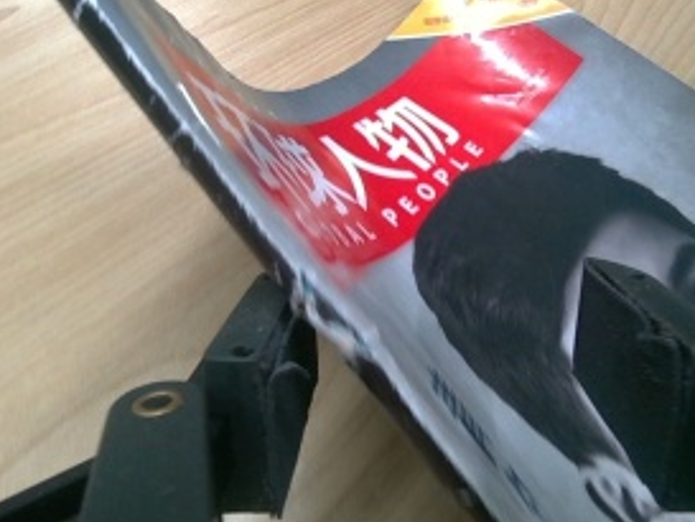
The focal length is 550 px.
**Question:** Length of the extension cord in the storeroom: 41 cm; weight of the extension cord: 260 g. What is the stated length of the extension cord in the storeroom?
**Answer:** The stated length of the extension cord is 41 cm.

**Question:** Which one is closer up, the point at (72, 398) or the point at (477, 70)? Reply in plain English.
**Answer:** The point at (72, 398) is closer.

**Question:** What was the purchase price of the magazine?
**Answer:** The photo cannot tell.

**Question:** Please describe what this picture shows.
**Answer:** A magazine with a glossy grey cover, a red title banner and a picture of a dark-haired person is held between black gripper jaws above a light wooden surface.

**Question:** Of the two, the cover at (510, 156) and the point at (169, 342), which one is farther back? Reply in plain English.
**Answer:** I think the cover at (510, 156).

